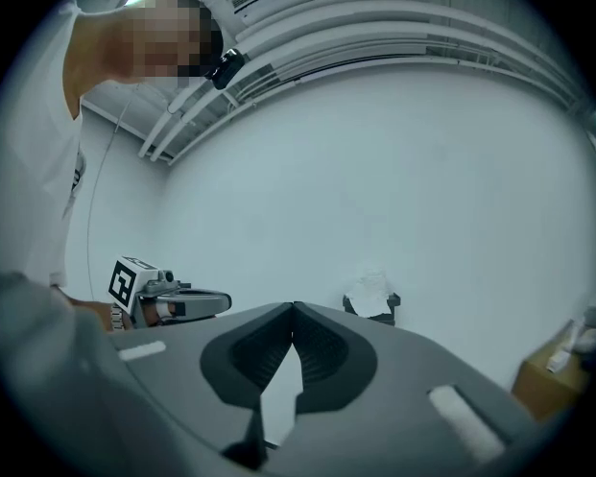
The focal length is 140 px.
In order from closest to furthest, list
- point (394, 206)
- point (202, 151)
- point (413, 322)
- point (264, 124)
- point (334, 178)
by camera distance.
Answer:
point (413, 322) < point (394, 206) < point (334, 178) < point (264, 124) < point (202, 151)

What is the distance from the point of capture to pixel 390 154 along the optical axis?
1.739ft

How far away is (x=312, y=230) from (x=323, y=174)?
276mm

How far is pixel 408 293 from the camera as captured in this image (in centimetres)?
41.6

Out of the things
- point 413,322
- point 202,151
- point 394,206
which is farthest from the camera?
point 202,151

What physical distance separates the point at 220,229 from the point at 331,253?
26.92 inches

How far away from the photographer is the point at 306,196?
25.43 inches

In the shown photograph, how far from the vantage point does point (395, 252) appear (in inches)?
18.18

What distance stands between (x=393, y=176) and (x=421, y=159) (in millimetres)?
169

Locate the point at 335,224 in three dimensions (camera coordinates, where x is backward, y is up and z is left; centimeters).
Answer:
(-57.1, 5.8, -15.1)

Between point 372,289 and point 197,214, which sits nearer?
point 372,289

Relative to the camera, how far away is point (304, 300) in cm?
55.2

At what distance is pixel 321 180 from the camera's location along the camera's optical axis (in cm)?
63.3

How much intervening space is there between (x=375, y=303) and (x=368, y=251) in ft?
0.63

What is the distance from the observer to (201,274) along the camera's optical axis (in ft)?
2.74

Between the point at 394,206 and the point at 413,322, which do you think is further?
the point at 394,206

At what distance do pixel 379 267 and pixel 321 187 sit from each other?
41.1 centimetres

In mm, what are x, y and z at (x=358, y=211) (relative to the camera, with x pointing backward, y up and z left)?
(-544, 106, -239)

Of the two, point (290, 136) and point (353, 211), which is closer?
point (353, 211)

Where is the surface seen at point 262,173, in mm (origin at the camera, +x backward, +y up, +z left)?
(-789, 382, 207)

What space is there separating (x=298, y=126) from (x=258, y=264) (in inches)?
33.68

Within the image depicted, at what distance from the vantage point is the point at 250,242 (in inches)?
28.22

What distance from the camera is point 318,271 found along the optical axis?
558 millimetres
